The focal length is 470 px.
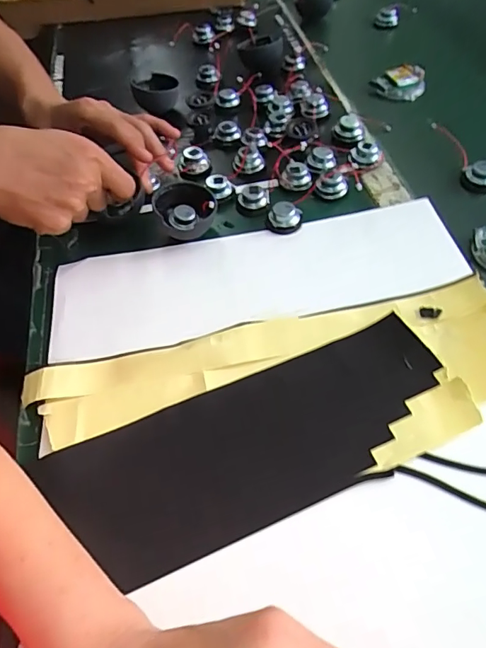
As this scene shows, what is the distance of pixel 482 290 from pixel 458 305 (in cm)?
2.3

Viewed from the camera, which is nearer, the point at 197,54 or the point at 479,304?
the point at 479,304

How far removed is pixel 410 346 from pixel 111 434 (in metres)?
0.237

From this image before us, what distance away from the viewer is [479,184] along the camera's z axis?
0.499 m

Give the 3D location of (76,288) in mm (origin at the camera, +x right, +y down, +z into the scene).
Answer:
(-156, -33, 440)

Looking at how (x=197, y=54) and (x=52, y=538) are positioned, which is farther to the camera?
(x=197, y=54)

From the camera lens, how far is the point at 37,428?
14.12 inches

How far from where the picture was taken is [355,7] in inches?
49.98

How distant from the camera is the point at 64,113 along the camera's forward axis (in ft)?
1.568

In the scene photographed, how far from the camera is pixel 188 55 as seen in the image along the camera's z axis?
2.416 feet

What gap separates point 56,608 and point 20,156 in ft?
1.051

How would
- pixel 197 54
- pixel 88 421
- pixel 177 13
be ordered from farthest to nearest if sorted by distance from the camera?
pixel 177 13, pixel 197 54, pixel 88 421

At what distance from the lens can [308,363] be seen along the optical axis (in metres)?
0.372

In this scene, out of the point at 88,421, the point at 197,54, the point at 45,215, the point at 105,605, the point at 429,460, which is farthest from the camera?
the point at 197,54

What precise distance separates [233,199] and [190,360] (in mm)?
209

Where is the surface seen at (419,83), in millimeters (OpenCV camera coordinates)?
(237, -323, 629)

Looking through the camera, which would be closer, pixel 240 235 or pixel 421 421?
pixel 421 421

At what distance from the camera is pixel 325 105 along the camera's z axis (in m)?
0.580

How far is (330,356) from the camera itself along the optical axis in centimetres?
37.3

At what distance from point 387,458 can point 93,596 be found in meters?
0.196

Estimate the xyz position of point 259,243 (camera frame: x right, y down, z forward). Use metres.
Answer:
(0.017, -0.080, 0.465)

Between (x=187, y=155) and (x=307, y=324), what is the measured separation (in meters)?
0.261

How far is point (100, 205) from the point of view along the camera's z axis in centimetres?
44.2
